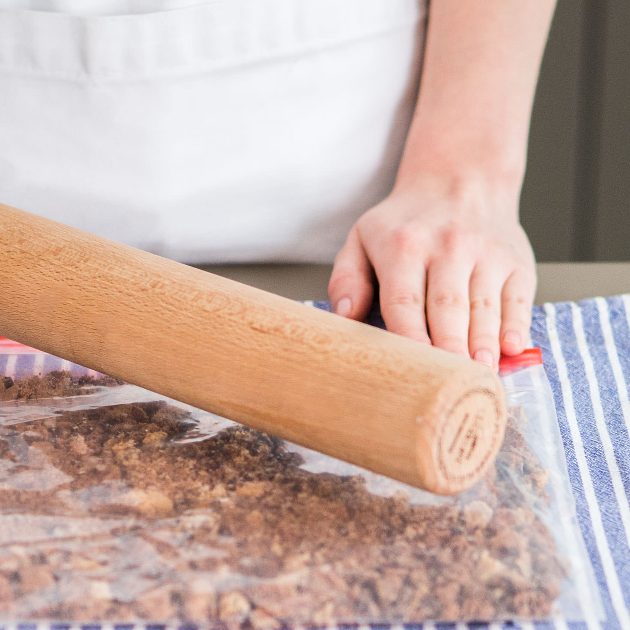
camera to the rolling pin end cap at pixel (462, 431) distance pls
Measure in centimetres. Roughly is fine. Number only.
42
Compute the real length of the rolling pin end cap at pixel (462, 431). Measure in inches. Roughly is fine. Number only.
2
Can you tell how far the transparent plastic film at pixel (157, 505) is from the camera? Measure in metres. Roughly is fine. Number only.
0.44
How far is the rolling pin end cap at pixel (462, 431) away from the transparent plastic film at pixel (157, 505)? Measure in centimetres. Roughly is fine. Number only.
11
